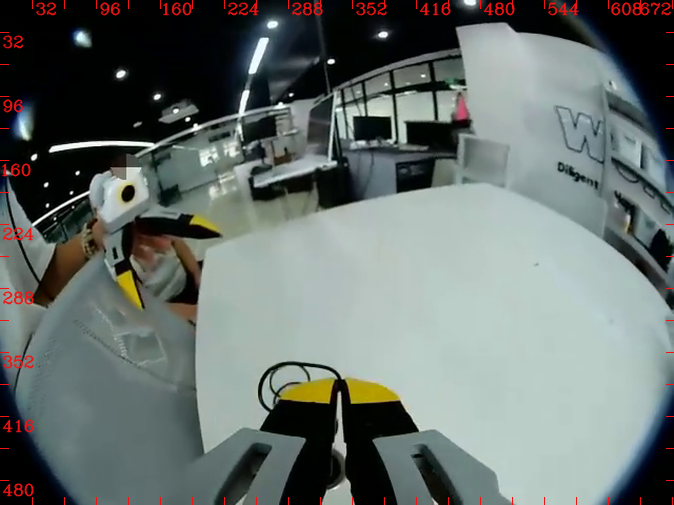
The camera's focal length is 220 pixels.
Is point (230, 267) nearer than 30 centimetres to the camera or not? No
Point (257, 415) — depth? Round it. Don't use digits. Seventeen centimetres
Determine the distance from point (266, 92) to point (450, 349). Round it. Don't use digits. Five hundred thirty-three centimetres
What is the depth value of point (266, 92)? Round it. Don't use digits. Three hundred forty-seven centimetres
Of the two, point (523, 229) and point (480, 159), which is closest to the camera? Point (523, 229)
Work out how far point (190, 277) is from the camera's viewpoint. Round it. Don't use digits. Eighty-two centimetres
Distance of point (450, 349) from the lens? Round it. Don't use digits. Twenty-one centimetres
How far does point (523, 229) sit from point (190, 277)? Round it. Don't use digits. One hundred twenty-two centimetres
